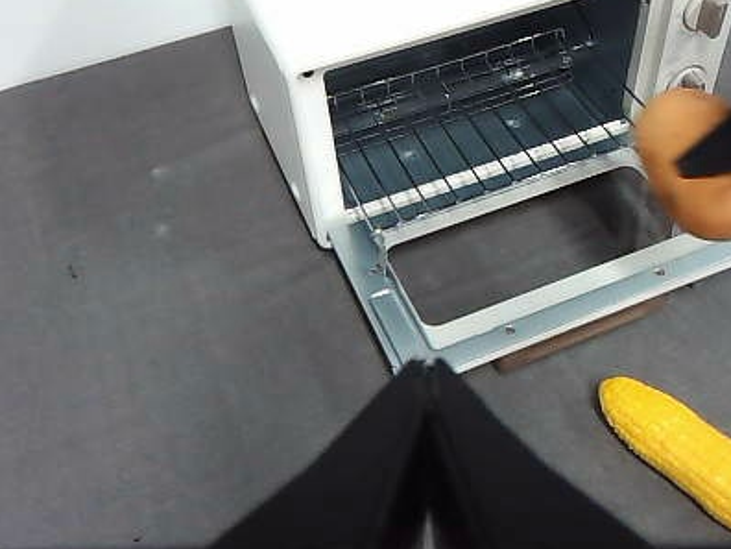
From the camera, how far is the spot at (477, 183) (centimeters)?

66.8

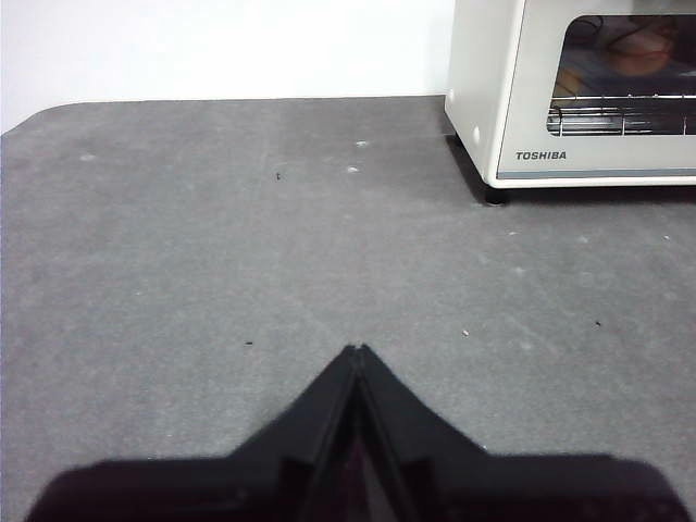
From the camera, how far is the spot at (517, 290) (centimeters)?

34.1

